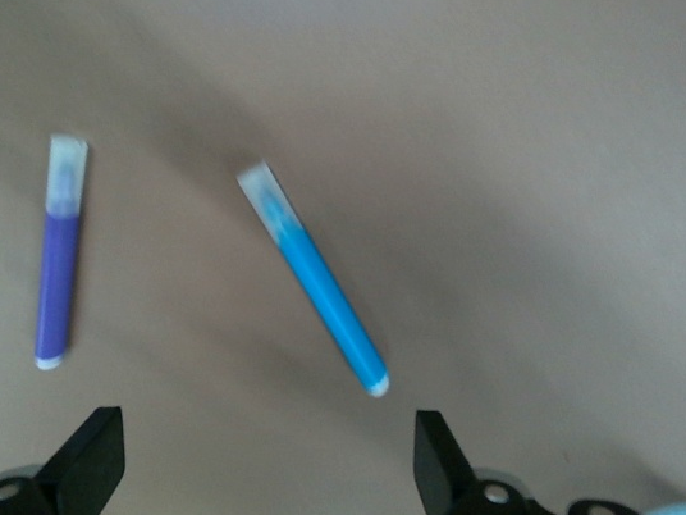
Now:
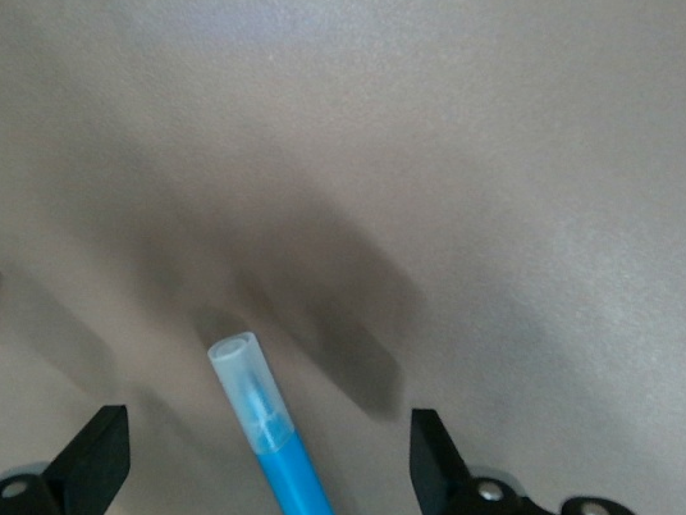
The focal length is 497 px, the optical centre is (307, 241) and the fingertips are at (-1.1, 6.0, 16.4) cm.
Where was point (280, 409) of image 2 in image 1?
[290, 213]
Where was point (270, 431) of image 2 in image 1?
[285, 227]
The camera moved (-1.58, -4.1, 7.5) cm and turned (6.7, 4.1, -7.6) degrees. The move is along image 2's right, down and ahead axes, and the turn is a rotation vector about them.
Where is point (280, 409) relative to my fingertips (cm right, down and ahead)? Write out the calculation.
Same point in image 1: (290, 213)
Lens distortion: small
Without the rotation = (290, 213) rotated by (-6.7, -4.1, 7.6) degrees = (254, 267)
Shift in y = 267 − 409 = -142 px
Pixels from centre = 267 − 241 = 26 px
Depth = (focal length × move down − pixels from centre × move ahead) / shift = (497 × (-4.1) − 26 × 7.5) / (-142) = (-2037.7 − 195) / (-142) = -2232.7 / (-142) = 15.7 cm
Right of the camera = (x − centre x) × depth / focal length = (280 − 307) × 15.7 / 497 = -0.9 cm
Down from the camera = (y − centre y) × depth / focal length = (409 − 241) × 15.7 / 497 = 5.3 cm
From the fingertips = (right, down, depth) − fingertips = (-0.9, 5.3, 15.7) − (-1.1, 6.0, 16.4) = (0.2, -0.7, -0.7) cm
Would the fingertips close on that exact spot? yes
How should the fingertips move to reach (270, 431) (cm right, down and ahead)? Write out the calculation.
Same point in image 1: (285, 227)
Lens distortion: small
Without the rotation = (285, 227) rotated by (-6.7, -4.1, 7.6) degrees = (247, 280)
Shift in y = 280 − 431 = -151 px
Pixels from centre = 280 − 241 = 39 px
Depth = (focal length × move down − pixels from centre × move ahead) / shift = (497 × (-4.1) − 39 × 7.5) / (-151) = (-2037.7 − 292.5) / (-151) = -2330.2 / (-151) = 15.4 cm
Right of the camera = (x − centre x) × depth / focal length = (270 − 307) × 15.4 / 497 = -1.1 cm
Down from the camera = (y − centre y) × depth / focal length = (431 − 241) × 15.4 / 497 = 5.9 cm
From the fingertips = (right, down, depth) − fingertips = (-1.1, 5.9, 15.4) − (-1.1, 6.0, 16.4) = (0.0, -0.1, -1.0) cm
Would the fingertips close on that exact spot? yes
